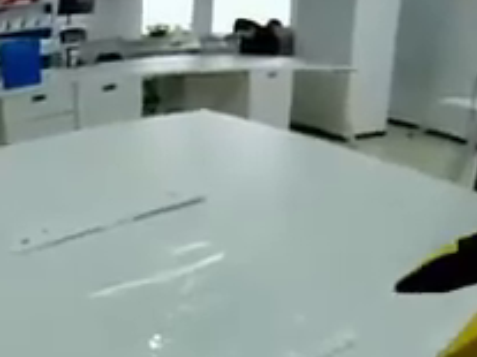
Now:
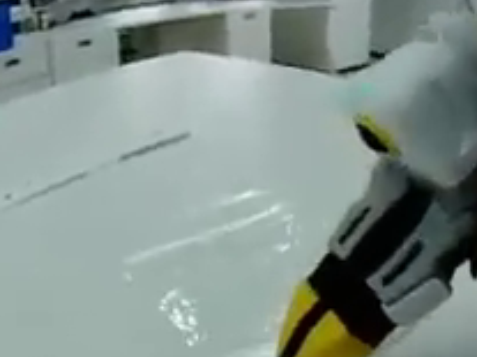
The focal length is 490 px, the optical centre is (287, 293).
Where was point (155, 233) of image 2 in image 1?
[163, 295]
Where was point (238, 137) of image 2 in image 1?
[249, 204]
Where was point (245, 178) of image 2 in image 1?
[252, 248]
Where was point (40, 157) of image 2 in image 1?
[59, 204]
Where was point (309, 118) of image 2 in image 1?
[319, 191]
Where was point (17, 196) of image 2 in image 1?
[34, 241]
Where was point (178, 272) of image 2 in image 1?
[182, 335]
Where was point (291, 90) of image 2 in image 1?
[305, 160]
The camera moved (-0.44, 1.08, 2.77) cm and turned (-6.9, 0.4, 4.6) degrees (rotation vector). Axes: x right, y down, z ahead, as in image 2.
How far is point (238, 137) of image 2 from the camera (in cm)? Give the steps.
In image 1: (249, 204)
Lens distortion: too large to triangulate
Estimated depth ≈ 65.6 cm
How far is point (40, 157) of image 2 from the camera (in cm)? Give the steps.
In image 1: (59, 204)
Lens distortion: too large to triangulate
Estimated depth ≈ 61.6 cm
